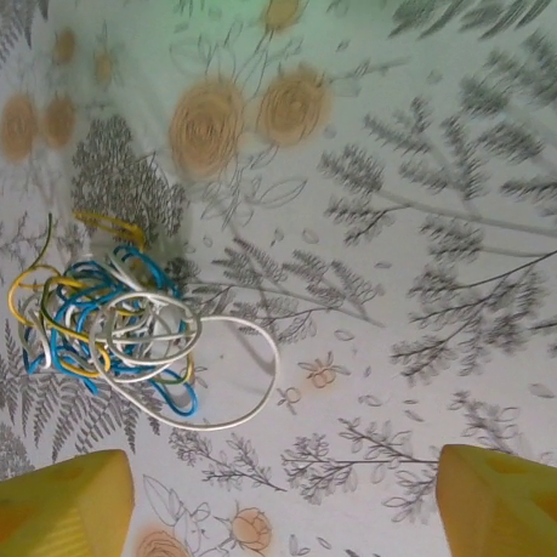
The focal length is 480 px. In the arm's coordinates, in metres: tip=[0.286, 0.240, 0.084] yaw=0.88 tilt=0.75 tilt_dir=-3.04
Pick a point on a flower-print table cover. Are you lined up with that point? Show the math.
Flower-print table cover: at (411, 185)
Going straight down, the gripper lands at: (403, 411)
Error right in the image ≈ 0.005 m
Error up in the image ≈ 0.072 m
Image right, in the arm's axes = (cos(yaw), sin(yaw)) = (cos(0.88), sin(0.88)) = (0.637, 0.771)
Image up, in the arm's axes = (-sin(yaw), cos(yaw)) = (-0.771, 0.637)
Move = error right × image right + error up × image up = 0.005 × (0.637, 0.771) + 0.072 × (-0.771, 0.637) = (-0.052, 0.050) m
Goal = tip + move = (0.286, 0.240) + (-0.052, 0.050) = (0.234, 0.290) m
Distance to move = √((-0.052)² + 0.050²) = 0.072 m
Lined up (within 0.02 m)? 0.072 ≥ 0.02, so no
